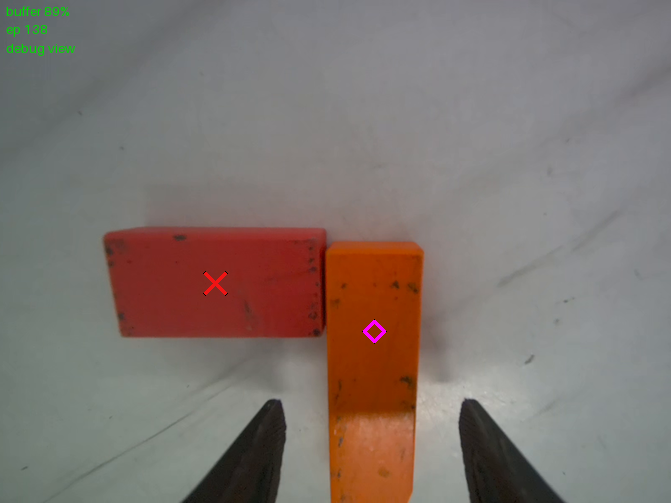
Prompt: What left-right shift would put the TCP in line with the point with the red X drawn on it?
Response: Left by 4.2 cm

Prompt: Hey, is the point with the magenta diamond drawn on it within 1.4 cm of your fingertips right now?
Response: No

